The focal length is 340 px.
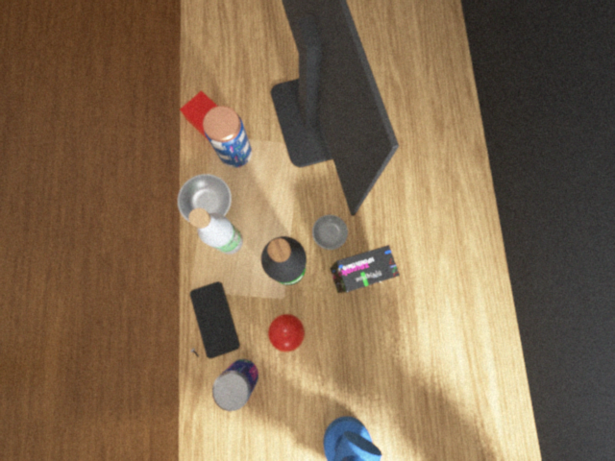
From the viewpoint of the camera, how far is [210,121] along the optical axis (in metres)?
0.657

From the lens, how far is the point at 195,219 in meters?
0.532

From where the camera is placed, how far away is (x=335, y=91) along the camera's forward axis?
542 mm

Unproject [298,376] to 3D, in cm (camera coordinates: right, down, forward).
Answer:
(-1.9, 30.2, 70.9)

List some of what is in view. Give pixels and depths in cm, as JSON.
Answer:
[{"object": "phone", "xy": [214, 320], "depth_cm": 71.9}, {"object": "can", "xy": [235, 385], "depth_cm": 58.9}, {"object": "bottle", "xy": [216, 230], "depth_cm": 58.8}]

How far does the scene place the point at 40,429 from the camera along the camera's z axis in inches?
53.48

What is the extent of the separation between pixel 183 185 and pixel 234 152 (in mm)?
144

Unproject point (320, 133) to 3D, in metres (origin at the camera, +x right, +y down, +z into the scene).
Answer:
(0.030, -0.226, 0.800)

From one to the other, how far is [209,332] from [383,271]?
1.265ft

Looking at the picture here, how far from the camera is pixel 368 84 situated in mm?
393

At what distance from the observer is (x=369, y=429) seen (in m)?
0.691

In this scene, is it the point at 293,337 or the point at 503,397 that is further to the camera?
the point at 503,397

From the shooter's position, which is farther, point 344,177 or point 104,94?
point 104,94

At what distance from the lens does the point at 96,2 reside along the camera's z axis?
68.17 inches

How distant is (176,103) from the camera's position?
163.2 centimetres

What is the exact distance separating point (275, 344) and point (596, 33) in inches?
28.57

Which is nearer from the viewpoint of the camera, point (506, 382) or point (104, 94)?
point (506, 382)

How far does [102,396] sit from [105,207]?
790mm
